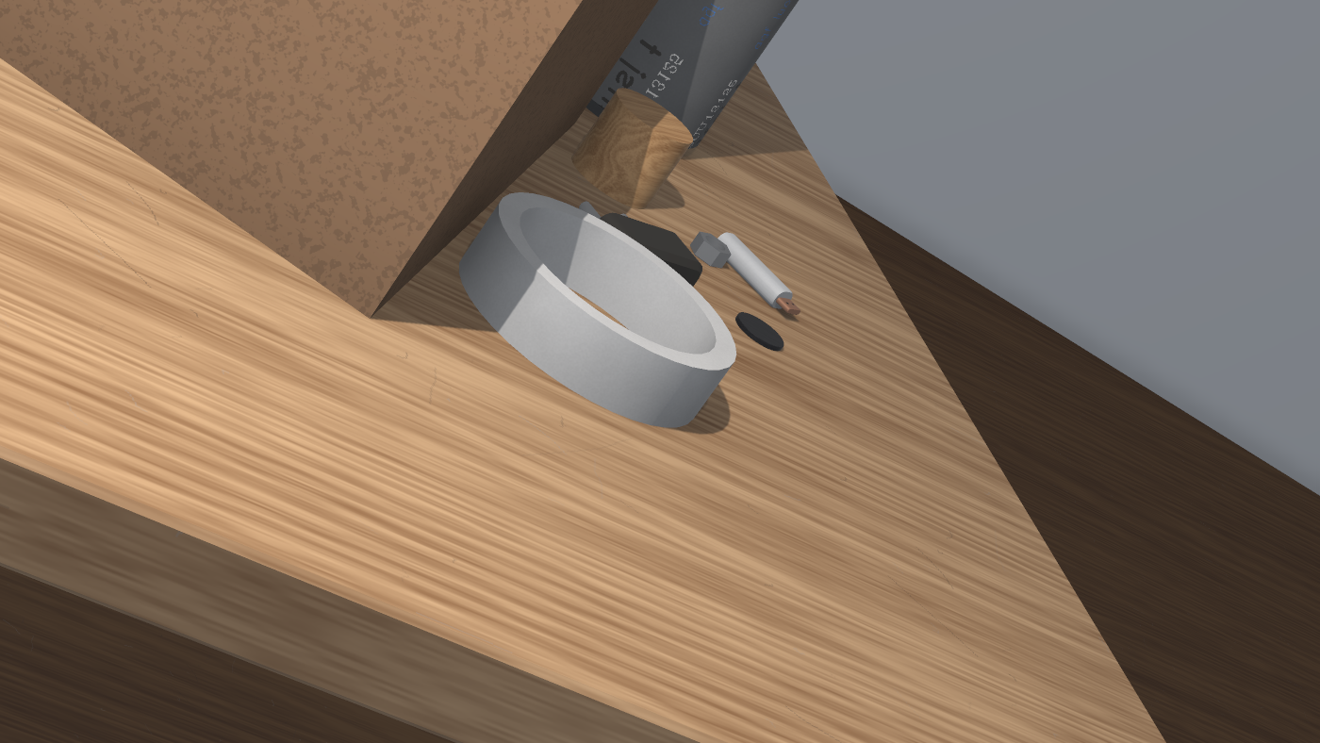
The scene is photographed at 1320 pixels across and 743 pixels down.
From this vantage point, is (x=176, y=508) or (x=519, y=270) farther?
(x=519, y=270)

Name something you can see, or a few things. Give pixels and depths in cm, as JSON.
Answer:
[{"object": "nut", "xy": [710, 250], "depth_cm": 114.1}, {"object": "coin", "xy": [759, 331], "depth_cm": 110.7}]

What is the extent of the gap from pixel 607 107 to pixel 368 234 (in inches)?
10.15

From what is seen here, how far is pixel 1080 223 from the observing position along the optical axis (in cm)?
416.9

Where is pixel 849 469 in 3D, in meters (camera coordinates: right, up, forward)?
(0.065, -0.033, 1.048)

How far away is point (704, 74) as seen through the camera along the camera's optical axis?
1.21 metres

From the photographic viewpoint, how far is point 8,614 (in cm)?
203.6

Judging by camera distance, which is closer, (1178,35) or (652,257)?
(652,257)

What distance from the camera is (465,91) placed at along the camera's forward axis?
88.3 cm

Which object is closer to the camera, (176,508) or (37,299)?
(176,508)

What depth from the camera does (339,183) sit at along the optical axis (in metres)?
0.90

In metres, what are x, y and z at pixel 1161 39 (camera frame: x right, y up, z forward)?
(0.667, 0.442, 4.066)

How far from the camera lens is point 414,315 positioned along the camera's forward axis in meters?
0.93

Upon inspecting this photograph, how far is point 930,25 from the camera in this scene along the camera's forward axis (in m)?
4.05

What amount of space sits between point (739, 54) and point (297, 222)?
13.65 inches

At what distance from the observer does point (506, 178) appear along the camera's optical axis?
3.443 feet

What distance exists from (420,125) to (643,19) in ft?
0.95
